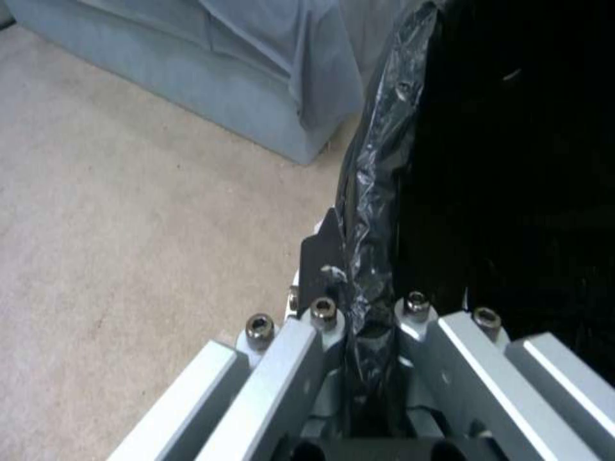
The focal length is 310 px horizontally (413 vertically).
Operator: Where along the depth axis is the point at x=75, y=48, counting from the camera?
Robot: 1.035 meters
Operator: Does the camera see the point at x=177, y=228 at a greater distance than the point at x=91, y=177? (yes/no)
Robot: no
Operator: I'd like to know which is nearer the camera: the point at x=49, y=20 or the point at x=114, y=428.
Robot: the point at x=114, y=428
